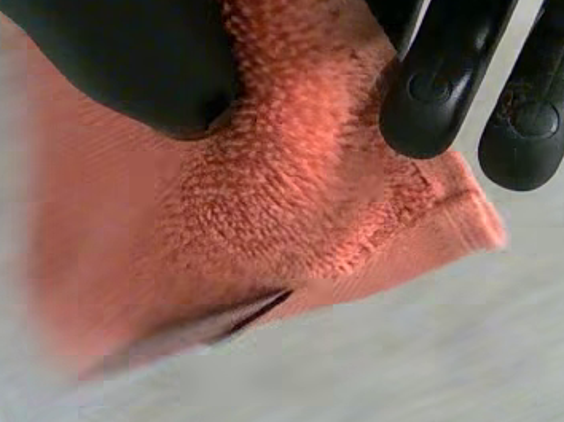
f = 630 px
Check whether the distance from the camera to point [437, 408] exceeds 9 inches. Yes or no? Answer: yes
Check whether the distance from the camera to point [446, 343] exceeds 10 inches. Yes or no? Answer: yes
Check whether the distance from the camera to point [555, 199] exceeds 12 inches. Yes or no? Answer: yes
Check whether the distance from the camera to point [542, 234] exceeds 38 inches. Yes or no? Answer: no
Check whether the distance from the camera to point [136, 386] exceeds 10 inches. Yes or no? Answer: yes
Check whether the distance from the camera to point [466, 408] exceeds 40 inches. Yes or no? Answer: no
